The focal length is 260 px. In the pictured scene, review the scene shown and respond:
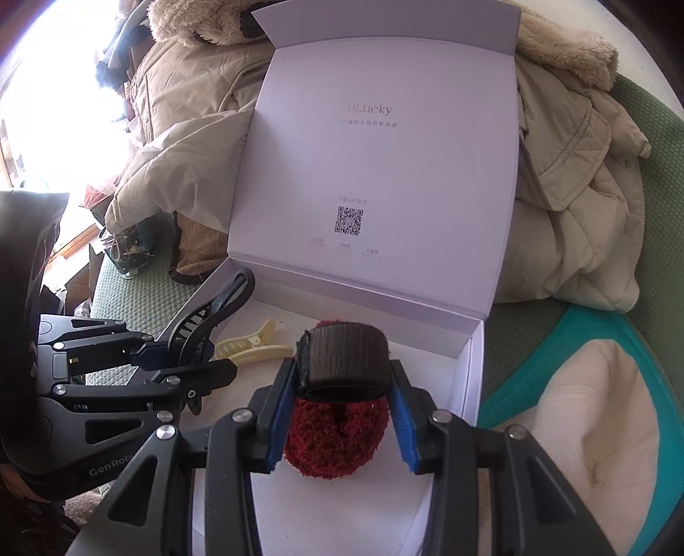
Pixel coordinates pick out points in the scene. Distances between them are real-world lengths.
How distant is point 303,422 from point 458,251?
14.4 centimetres

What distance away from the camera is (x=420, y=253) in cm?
17.1

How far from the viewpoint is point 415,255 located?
17.2 centimetres

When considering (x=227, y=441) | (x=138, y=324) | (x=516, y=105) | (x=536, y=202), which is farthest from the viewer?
(x=138, y=324)

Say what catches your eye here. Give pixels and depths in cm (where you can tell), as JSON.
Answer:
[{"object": "cream hair clip", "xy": [252, 344], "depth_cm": 20.4}, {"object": "beige coat", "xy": [569, 180]}, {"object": "dark rolled band", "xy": [346, 357]}]

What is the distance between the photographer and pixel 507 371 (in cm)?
19.5

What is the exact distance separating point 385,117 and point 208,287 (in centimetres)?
20.0

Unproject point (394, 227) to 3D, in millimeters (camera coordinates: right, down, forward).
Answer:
(37, -46, 173)

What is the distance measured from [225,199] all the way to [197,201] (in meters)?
0.027

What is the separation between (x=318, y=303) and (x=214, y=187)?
140 millimetres

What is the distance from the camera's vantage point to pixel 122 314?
0.843 feet

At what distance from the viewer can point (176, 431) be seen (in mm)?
66

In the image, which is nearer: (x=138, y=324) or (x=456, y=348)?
(x=456, y=348)

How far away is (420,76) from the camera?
0.467ft

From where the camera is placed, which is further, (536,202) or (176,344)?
(536,202)

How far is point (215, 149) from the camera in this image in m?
0.184

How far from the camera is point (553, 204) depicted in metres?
0.180

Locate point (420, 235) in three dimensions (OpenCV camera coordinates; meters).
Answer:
(0.054, -0.040, 0.168)
